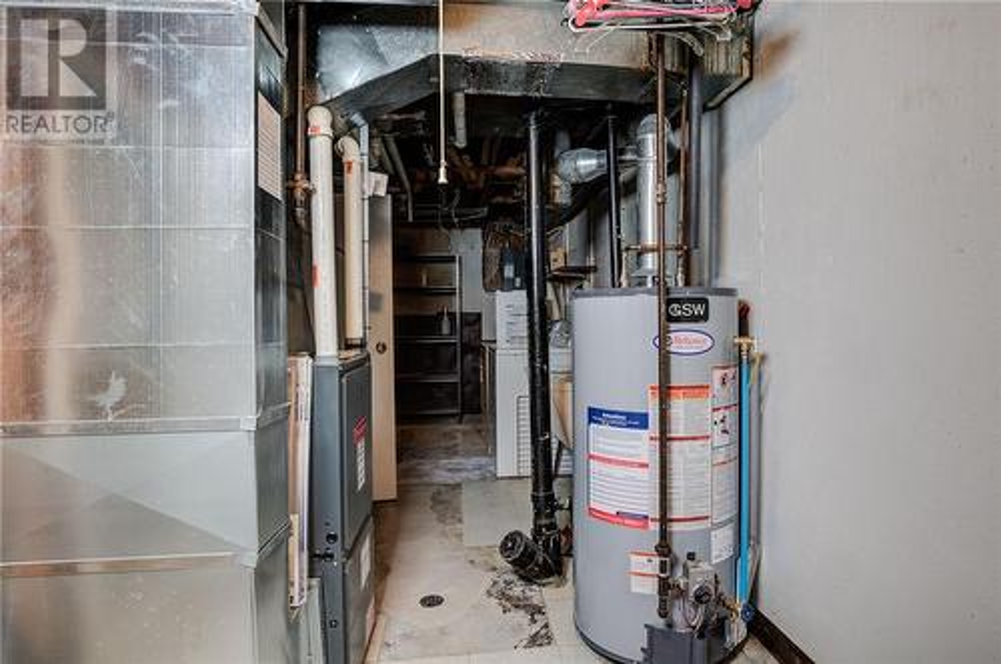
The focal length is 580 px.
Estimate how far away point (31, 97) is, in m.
1.246
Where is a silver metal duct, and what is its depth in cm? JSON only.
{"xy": [501, 57], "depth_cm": 172.1}
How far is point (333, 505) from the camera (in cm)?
159.4
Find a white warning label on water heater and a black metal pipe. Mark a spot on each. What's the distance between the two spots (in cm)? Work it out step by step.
White warning label on water heater: pixel (683, 457), depth ≈ 163.5 cm
Black metal pipe: pixel (663, 347), depth ≈ 159.8 cm
Offset across the image ≈ 32.0 cm
Depth offset = 163.5 - 159.8 = 3.7 cm
Distance = √(offset across the image² + depth offset²) = √(32.0² + 3.7²) = 32.2 cm
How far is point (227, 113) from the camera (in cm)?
129.2
